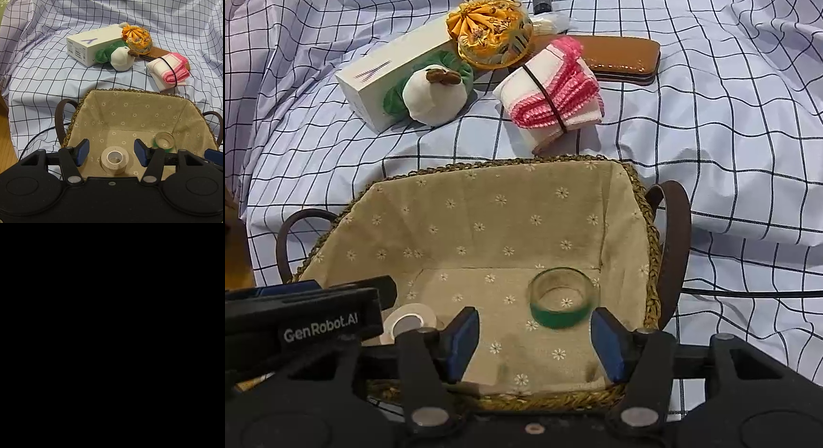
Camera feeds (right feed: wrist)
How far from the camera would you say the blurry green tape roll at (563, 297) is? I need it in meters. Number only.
0.26
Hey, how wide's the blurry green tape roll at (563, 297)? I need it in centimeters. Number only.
5
